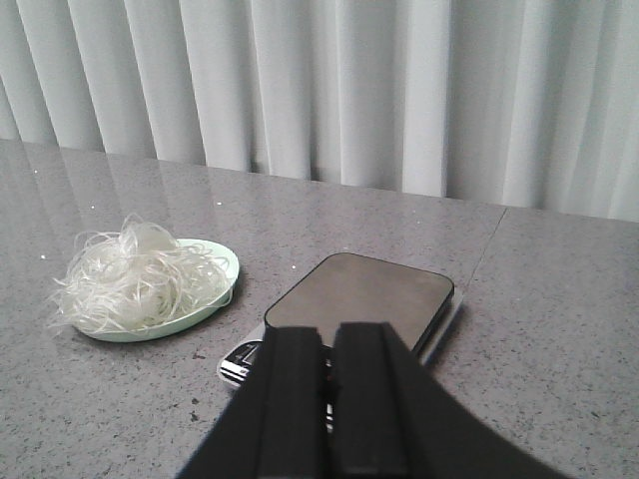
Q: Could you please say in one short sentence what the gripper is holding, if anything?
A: The gripper does not appear to be holding anything.
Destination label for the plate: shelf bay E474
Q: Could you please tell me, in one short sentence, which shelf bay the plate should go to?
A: The plate should go to shelf bay E474.
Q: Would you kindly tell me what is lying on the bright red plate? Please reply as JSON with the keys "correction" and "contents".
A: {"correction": "The plate is pale green, not bright red.", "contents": "a pile of thin, whitish, stringy strands"}
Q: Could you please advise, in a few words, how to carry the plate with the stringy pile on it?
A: Keep it level and move slowly.
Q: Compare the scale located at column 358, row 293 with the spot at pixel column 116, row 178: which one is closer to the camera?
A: The scale located at column 358, row 293.
